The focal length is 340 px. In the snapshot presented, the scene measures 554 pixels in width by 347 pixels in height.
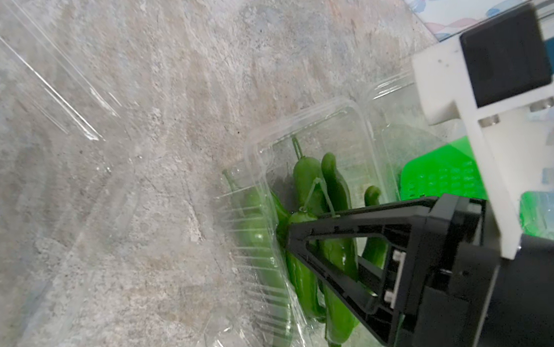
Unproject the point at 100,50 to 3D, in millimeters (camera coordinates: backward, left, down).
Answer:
(-176, 95, -61)

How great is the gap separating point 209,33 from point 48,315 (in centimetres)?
18.8

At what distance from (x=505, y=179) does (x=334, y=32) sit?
0.262 metres

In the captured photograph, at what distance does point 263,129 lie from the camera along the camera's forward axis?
0.860 feet

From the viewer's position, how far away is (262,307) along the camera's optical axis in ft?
0.750

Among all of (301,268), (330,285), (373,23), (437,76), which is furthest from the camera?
(373,23)

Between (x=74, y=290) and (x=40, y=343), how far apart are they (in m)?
0.024

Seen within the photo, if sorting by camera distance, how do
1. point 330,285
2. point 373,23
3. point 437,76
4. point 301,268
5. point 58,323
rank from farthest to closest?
point 373,23
point 301,268
point 330,285
point 437,76
point 58,323

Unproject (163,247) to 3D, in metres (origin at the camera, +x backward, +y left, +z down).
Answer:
(-0.181, 0.065, 0.040)

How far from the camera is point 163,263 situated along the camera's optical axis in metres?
0.180

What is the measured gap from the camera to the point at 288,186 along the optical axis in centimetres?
27.2

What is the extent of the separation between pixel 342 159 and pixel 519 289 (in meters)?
0.207

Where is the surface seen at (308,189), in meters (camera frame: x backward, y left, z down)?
(-0.244, -0.021, 0.012)

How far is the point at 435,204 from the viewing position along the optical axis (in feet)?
0.611

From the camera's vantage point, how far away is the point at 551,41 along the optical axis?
0.149 m

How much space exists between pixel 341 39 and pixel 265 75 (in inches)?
5.70

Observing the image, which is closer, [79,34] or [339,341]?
[79,34]

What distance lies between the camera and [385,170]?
1.348 feet

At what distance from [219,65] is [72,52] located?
98 millimetres

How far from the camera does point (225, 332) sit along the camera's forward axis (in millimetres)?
202

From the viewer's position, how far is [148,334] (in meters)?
0.165

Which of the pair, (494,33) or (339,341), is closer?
(494,33)

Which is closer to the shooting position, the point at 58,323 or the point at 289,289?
the point at 58,323
